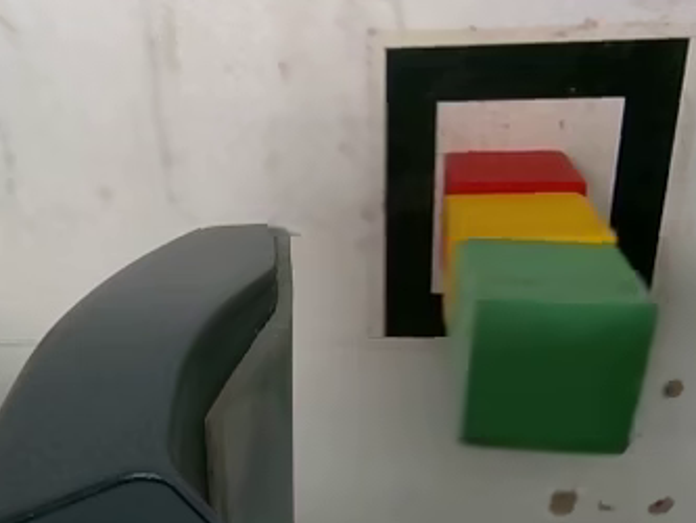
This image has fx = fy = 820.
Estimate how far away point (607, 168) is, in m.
0.28
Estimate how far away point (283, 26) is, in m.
0.27
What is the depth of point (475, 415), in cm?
19.6
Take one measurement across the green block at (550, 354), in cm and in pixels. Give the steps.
Physical size ≈ 5.2 cm
Edges: (545, 448), (557, 243)
Size in the image = √((557 − 545)² + (448 − 243)²) = 205 px
